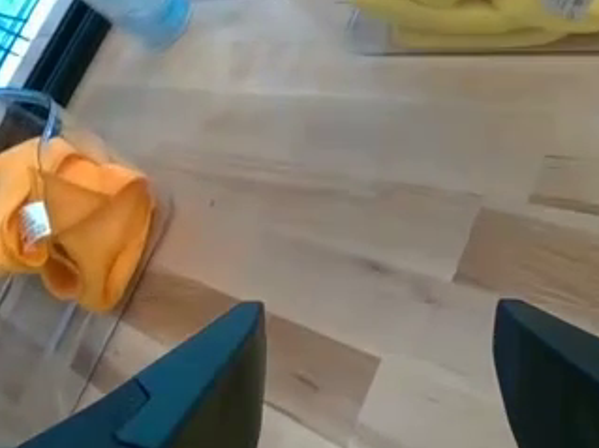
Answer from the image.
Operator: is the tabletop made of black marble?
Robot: no, it's light wood
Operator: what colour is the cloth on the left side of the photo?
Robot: the cloth on the left is orange.
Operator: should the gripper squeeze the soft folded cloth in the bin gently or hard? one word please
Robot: gently
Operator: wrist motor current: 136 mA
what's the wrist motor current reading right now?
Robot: 136 mA
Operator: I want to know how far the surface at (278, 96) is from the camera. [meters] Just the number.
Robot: 0.415
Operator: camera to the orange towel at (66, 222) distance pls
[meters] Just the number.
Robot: 0.371
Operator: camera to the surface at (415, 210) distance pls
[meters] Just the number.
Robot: 0.307
